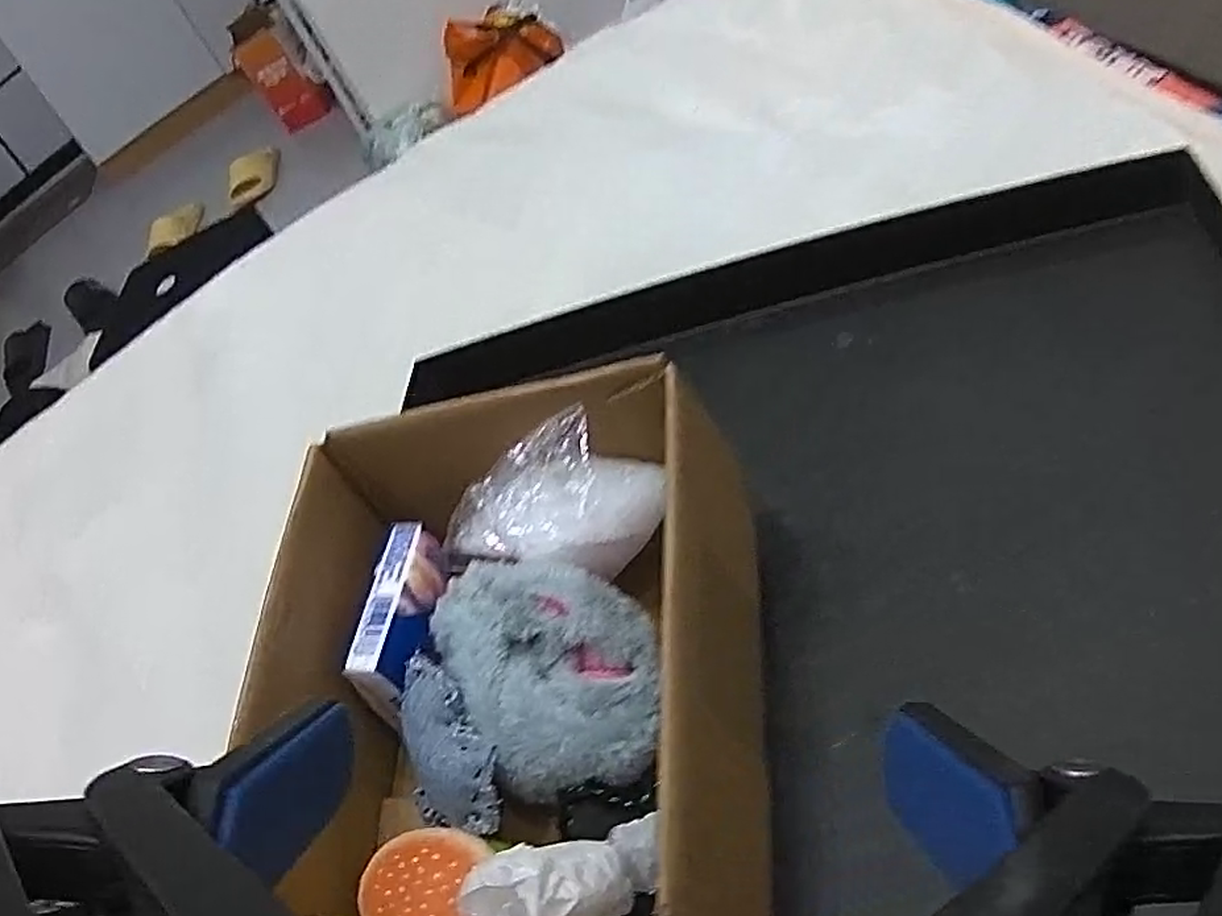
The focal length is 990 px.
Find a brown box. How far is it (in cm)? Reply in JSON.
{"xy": [372, 477], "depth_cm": 35.7}
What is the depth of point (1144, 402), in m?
0.328
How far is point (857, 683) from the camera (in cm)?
31.3
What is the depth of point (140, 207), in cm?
208.4
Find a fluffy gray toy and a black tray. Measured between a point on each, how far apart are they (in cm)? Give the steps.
Fluffy gray toy: pixel (555, 667), depth ≈ 29.3 cm
Black tray: pixel (1060, 483), depth ≈ 32.6 cm
Offset across the image ≈ 18.5 cm
Depth offset = 32.6 - 29.3 = 3.3 cm
Distance = √(offset across the image² + depth offset²) = √(18.5² + 3.3²) = 18.8 cm
